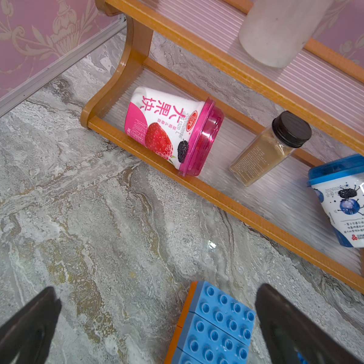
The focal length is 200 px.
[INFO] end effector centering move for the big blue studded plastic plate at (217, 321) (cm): 5.8 right and 12.2 down
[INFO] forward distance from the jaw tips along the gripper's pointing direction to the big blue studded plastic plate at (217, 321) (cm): 5.9
